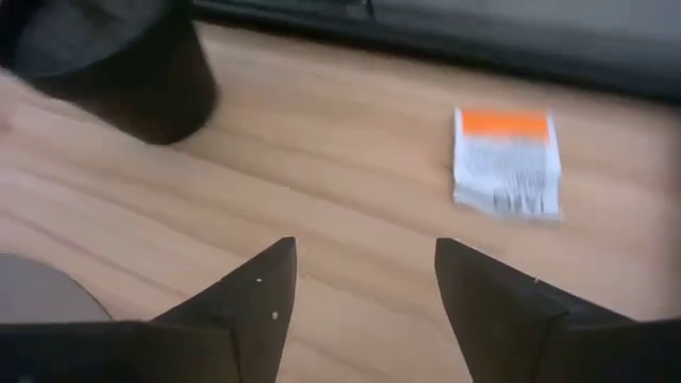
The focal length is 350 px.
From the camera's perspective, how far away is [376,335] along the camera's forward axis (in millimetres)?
198

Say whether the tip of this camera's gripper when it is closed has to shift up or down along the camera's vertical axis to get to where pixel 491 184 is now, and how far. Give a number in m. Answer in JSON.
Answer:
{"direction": "up", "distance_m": 0.024}

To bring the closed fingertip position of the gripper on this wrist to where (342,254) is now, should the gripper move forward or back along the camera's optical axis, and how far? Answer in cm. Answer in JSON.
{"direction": "forward", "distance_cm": 11.1}

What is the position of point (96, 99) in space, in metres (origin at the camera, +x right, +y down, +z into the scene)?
(-0.144, -0.056, 0.203)

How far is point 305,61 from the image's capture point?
293mm

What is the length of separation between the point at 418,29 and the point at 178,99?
0.617 ft

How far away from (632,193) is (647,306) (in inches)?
2.70

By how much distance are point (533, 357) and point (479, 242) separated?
0.158 meters

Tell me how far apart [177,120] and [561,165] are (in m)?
0.268

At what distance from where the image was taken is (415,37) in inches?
10.53

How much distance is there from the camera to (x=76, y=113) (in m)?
0.302

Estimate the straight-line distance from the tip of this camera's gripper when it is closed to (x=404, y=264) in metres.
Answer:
0.111

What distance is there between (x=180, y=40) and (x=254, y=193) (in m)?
0.107

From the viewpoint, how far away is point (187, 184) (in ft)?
0.842

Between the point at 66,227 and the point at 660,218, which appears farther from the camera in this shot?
the point at 66,227

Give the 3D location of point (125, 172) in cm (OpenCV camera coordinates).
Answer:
(-16.6, -1.6, 26.8)

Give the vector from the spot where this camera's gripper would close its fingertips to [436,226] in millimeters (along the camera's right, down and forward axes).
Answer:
(53, 2, 110)

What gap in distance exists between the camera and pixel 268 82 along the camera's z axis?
289mm

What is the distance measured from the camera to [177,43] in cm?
20.6

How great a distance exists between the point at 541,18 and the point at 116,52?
30.8cm

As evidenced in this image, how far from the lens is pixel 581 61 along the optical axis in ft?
0.788

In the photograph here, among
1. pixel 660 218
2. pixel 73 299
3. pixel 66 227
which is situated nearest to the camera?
pixel 660 218

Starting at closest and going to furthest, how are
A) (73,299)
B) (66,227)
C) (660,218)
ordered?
(660,218)
(73,299)
(66,227)

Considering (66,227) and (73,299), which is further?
(66,227)

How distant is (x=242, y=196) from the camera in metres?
0.247

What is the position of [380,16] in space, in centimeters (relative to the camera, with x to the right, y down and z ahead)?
(3.5, -14.6, 28.4)

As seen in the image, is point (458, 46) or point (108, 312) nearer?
point (108, 312)
